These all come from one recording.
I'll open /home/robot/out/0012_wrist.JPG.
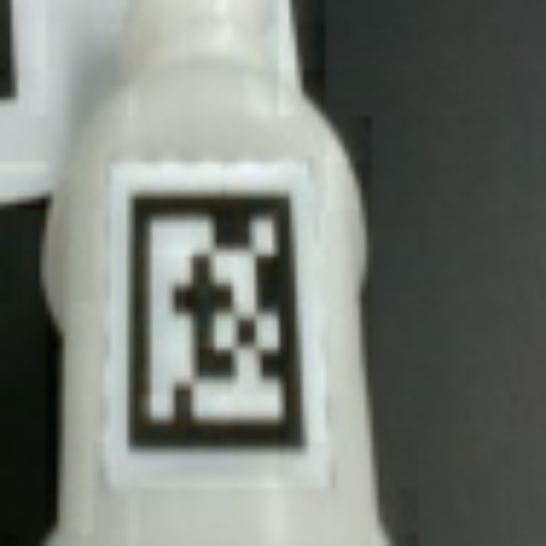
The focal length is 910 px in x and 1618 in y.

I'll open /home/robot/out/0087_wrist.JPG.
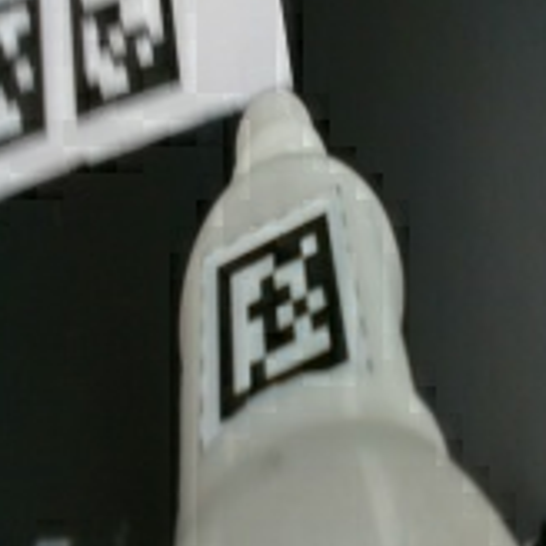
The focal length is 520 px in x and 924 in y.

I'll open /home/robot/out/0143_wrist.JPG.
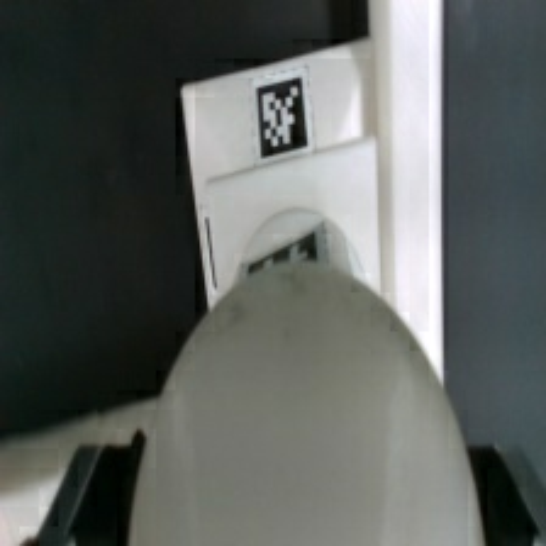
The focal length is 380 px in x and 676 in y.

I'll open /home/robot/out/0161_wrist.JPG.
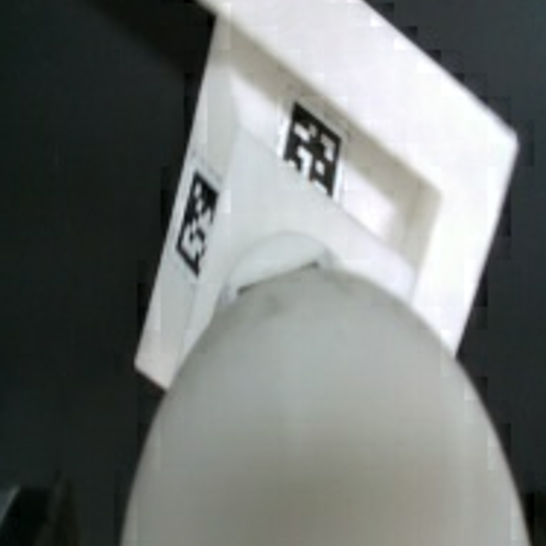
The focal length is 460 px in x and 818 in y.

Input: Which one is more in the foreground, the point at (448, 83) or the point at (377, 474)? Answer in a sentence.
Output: Of the point at (448, 83) and the point at (377, 474), the shallower in depth is the point at (377, 474).
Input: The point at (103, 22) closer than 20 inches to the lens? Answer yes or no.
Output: Yes.
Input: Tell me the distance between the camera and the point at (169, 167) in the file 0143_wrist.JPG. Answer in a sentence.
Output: The range from the camera to the point at (169, 167) in the file 0143_wrist.JPG is 7.3 inches.
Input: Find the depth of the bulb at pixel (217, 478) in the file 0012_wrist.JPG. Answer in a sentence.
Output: The bulb at pixel (217, 478) in the file 0012_wrist.JPG sits 3.8 inches from the camera.
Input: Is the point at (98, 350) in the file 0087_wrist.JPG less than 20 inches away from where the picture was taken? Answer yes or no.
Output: Yes.
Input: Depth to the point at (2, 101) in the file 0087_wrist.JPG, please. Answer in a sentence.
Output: The distance from the camera to the point at (2, 101) in the file 0087_wrist.JPG is 9.7 inches.
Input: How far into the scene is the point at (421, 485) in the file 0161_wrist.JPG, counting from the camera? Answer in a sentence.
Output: As far as I can tell, the point at (421, 485) in the file 0161_wrist.JPG is 2.9 inches from the camera.
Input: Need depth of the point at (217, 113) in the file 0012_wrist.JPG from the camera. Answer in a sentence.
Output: The range from the camera to the point at (217, 113) in the file 0012_wrist.JPG is 4.4 inches.
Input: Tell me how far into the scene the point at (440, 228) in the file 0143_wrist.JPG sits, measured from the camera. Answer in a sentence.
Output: The point at (440, 228) in the file 0143_wrist.JPG lies at roughly 6.4 inches from the camera.
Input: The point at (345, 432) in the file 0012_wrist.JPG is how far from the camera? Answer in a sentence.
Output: The point at (345, 432) in the file 0012_wrist.JPG has a depth from the camera of 4.1 inches.
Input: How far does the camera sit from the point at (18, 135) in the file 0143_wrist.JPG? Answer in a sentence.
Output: The point at (18, 135) in the file 0143_wrist.JPG sits 7.1 inches from the camera.
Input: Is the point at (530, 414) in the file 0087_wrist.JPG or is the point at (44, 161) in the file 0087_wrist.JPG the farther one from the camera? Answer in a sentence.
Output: For the point at (530, 414) in the file 0087_wrist.JPG versus the point at (44, 161) in the file 0087_wrist.JPG, the deeper object is the point at (44, 161) in the file 0087_wrist.JPG.
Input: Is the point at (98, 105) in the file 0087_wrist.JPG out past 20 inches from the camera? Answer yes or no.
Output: No.
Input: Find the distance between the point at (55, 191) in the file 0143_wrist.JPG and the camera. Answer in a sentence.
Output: In camera coordinates, the point at (55, 191) in the file 0143_wrist.JPG has a depth of 7.3 inches.
